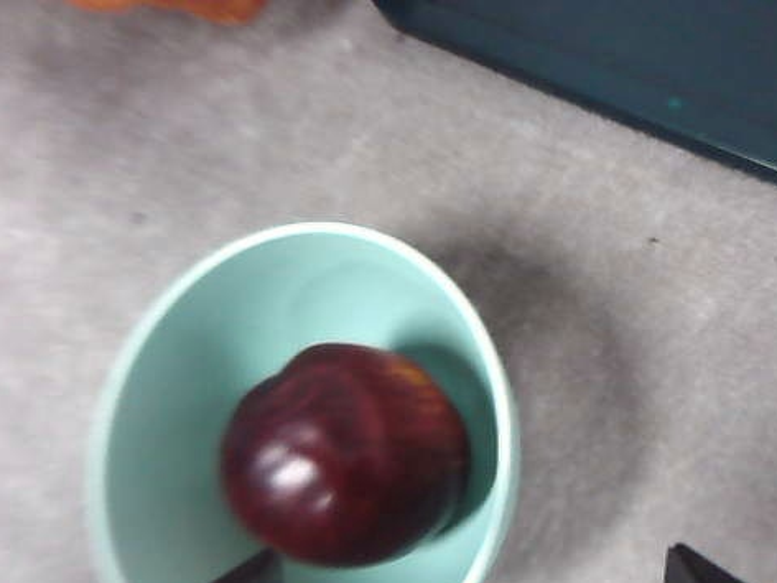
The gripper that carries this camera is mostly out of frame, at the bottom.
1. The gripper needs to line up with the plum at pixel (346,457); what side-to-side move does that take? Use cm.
That's 3.0 cm left.
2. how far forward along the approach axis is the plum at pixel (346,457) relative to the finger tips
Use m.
0.050 m more.
